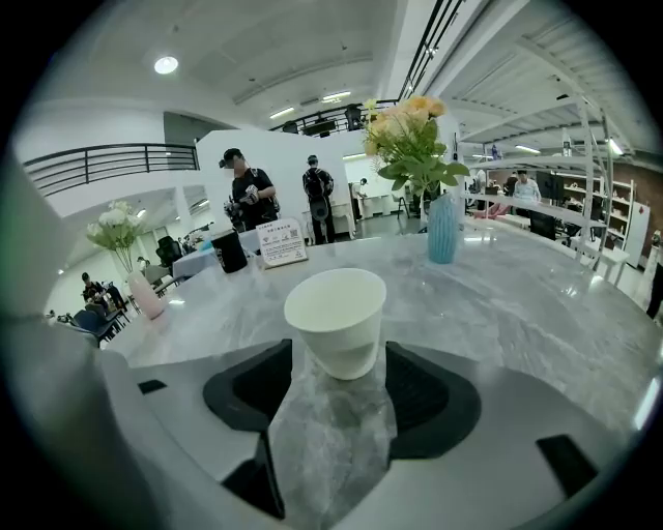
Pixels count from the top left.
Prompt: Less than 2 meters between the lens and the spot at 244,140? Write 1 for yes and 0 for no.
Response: 0

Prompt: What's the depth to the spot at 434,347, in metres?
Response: approx. 0.12 meters

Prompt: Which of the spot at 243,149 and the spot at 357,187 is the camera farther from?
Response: the spot at 357,187

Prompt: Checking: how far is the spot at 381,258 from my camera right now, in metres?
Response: approx. 0.33 meters

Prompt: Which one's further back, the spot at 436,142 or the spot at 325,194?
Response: the spot at 325,194

